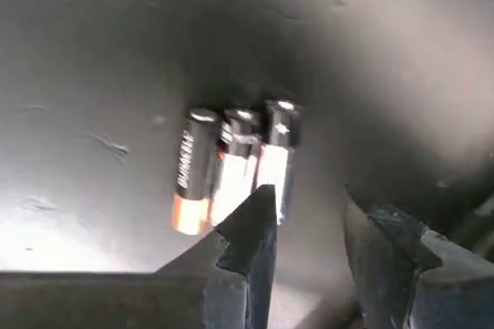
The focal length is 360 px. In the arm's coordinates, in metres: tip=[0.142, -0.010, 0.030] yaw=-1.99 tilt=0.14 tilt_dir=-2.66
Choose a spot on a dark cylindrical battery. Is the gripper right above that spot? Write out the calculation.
Dark cylindrical battery: at (242, 122)
Going straight down, the gripper lands at: (292, 163)
Gap right in the image ≈ -0.018 m
Gap up in the image ≈ 0.015 m
Image right, in the arm's axes = (cos(yaw), sin(yaw)) = (cos(-1.99), sin(-1.99)) = (-0.407, -0.913)
Image up, in the arm's axes = (-sin(yaw), cos(yaw)) = (0.913, -0.407)
Move = gap right × image right + gap up × image up = -0.018 × (-0.407, -0.913) + 0.015 × (0.913, -0.407) = (0.021, 0.010) m
Target = tip + move = (0.142, -0.010) + (0.021, 0.010) = (0.163, 0.000) m
Length of the move = √(0.021² + 0.010²) = 0.023 m
Lined up (within 0.02 m)? 0.023 ≥ 0.02, so no
